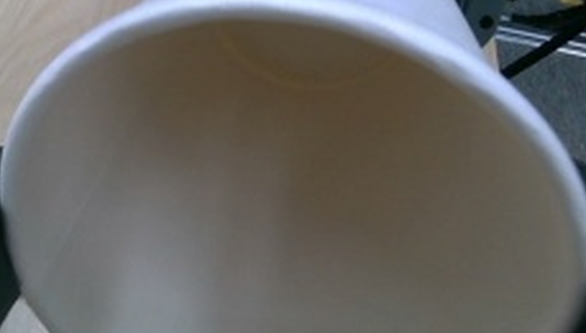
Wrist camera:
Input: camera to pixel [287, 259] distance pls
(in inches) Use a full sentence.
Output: The estimated depth of pixel [287, 259] from the camera is 4.5 inches.
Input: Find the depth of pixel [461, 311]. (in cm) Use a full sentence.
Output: Looking through the camera, pixel [461, 311] is about 9.2 centimetres away.
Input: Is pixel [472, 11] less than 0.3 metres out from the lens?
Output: Yes
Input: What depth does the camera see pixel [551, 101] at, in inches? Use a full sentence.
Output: Looking through the camera, pixel [551, 101] is about 49.7 inches away.
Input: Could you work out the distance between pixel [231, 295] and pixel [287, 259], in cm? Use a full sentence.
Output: Measured in 3D, the distance from pixel [231, 295] to pixel [287, 259] is 1.5 centimetres.
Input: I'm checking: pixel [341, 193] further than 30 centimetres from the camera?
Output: No
